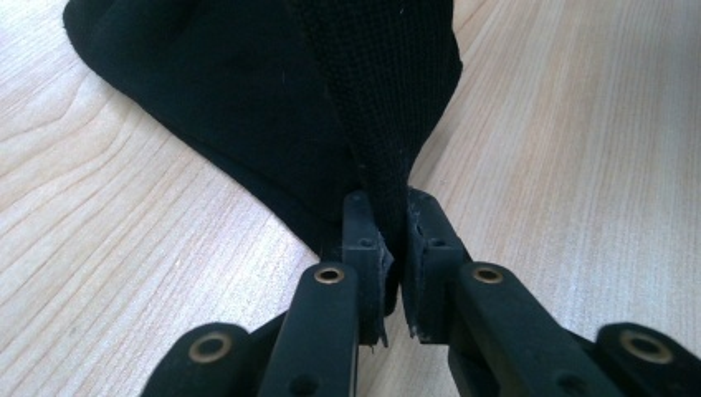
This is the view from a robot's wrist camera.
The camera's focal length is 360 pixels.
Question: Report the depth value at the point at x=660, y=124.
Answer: 15.6 cm

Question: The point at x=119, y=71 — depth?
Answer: 13.2 cm

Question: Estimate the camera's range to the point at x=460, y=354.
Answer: 6.9 cm

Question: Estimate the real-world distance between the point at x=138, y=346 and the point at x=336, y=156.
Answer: 8.1 cm

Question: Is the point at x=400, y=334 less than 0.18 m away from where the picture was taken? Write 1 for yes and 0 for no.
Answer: 1

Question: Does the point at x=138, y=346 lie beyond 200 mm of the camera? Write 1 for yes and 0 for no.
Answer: 0

